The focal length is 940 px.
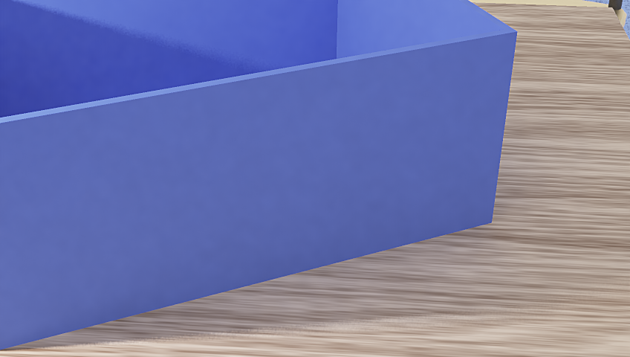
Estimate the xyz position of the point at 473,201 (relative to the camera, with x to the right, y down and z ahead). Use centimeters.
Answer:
(12.8, 1.9, 75.8)

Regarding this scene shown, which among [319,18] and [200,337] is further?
[319,18]

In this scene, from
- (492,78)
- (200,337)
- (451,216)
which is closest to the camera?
(200,337)

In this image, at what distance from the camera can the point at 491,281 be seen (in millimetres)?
712

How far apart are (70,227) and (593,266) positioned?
0.40 m

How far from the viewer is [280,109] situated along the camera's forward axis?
2.093 feet

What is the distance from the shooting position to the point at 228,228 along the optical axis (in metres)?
0.67

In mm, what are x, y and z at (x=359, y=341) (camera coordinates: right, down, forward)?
(31, 113, 652)

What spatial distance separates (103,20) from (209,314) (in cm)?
33.0

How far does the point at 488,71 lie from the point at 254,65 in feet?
1.05

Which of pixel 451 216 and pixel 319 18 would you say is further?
pixel 319 18

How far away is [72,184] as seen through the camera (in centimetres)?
60.1

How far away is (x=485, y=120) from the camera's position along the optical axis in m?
0.72

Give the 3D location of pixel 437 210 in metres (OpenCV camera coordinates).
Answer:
(0.098, 0.026, 0.746)

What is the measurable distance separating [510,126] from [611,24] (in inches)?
12.45

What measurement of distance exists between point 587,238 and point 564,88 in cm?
27.9

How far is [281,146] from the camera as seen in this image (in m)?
0.65

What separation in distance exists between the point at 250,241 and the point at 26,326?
166 mm

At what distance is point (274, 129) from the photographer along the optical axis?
25.35 inches

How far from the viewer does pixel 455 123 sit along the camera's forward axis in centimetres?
70.9

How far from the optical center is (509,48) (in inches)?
27.33

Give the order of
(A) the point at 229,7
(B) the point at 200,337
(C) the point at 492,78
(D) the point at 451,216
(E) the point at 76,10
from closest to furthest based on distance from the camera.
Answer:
(B) the point at 200,337 → (C) the point at 492,78 → (D) the point at 451,216 → (E) the point at 76,10 → (A) the point at 229,7

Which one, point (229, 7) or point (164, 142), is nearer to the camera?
point (164, 142)
